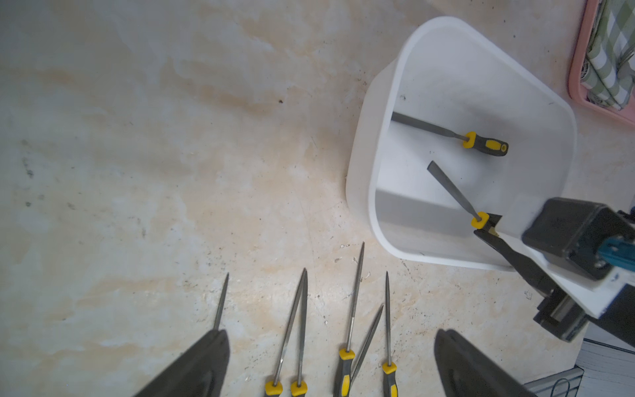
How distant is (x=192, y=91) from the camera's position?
0.157 meters

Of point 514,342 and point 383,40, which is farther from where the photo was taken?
point 514,342

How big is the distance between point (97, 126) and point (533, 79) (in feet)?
1.079

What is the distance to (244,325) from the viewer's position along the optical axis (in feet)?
0.663

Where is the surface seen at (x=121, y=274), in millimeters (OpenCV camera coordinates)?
(-147, 46, 161)

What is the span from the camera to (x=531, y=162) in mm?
255

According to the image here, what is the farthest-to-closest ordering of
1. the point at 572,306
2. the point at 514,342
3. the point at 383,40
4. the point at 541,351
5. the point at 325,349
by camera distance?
the point at 541,351, the point at 514,342, the point at 325,349, the point at 383,40, the point at 572,306

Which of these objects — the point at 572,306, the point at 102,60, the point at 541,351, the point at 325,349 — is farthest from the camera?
the point at 541,351

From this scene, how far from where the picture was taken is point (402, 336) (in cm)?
28.2

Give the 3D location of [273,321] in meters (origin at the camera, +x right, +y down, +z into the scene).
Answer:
(-0.047, 0.103, 0.212)

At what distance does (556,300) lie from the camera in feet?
0.543

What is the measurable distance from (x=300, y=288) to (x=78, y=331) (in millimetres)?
164

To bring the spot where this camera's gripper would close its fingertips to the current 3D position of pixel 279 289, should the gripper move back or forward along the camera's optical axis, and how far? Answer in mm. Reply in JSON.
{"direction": "forward", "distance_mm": 113}

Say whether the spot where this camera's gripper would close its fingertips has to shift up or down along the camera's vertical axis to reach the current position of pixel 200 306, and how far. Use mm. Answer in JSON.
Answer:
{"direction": "down", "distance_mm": 28}

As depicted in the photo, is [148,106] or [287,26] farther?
[287,26]

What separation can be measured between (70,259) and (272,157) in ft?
0.495

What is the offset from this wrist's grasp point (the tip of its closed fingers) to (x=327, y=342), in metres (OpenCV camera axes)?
(0.005, 0.087, 0.144)

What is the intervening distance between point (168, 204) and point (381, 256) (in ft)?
0.670

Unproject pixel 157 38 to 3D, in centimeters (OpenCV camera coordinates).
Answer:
(-10.8, -10.3, 14.5)

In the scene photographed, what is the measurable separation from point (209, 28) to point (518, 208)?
235 millimetres

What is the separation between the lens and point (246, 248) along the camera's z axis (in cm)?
19.1

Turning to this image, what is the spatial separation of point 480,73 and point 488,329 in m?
0.355

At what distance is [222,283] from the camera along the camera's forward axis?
18.8 cm

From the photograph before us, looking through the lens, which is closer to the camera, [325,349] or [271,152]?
[271,152]

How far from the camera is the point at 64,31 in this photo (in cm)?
13.0

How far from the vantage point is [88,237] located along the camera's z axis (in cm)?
15.0

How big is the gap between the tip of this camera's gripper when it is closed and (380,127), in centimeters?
11.6
